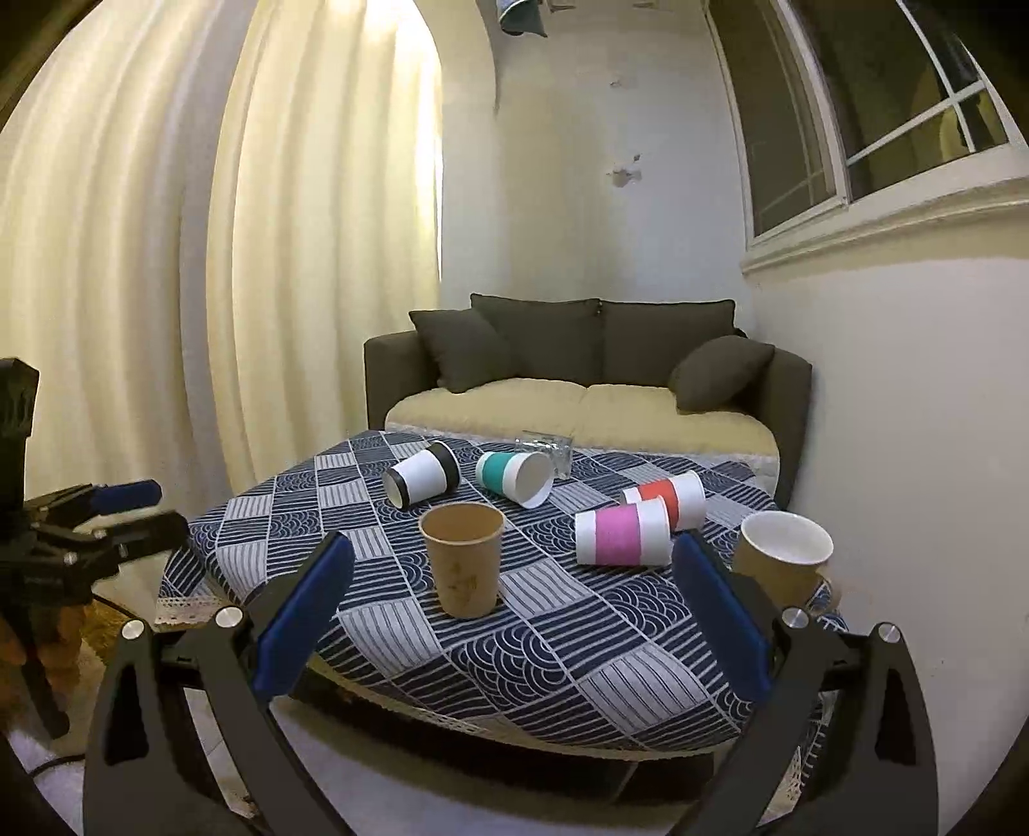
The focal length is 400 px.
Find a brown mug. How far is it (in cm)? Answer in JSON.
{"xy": [777, 544], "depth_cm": 32.3}
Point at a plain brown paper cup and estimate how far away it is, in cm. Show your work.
Location: (458, 521)
Endpoints: (429, 560), (500, 560)
Span in pixels = 500 − 429 = 71 px
True span ≈ 5.6 cm
Distance = focal length × true span ÷ span in pixels = 400 × 5.6 ÷ 71 = 31.5 cm
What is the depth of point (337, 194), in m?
1.155
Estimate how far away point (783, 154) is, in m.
0.795
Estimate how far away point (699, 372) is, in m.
1.073
